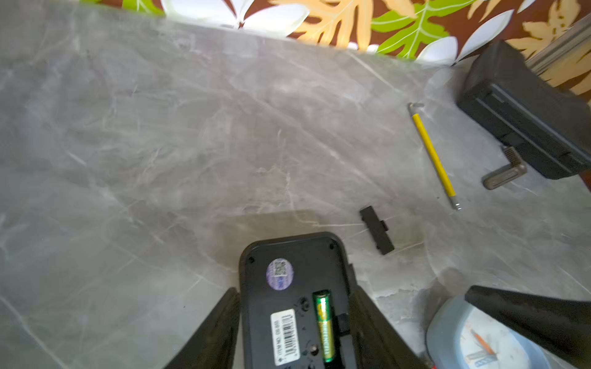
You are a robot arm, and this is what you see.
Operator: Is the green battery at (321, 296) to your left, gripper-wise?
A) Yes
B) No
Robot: B) No
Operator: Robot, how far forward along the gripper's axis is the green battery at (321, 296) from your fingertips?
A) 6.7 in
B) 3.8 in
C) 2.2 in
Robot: C) 2.2 in
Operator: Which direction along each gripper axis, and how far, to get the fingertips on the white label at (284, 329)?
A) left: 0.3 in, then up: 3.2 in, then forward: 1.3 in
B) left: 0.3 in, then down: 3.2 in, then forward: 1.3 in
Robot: B) left: 0.3 in, then down: 3.2 in, then forward: 1.3 in
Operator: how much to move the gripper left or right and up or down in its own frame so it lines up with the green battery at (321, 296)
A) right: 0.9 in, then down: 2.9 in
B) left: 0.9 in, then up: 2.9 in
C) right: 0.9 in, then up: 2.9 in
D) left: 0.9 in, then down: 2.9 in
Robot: A) right: 0.9 in, then down: 2.9 in
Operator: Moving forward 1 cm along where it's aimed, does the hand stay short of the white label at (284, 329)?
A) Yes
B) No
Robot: A) Yes
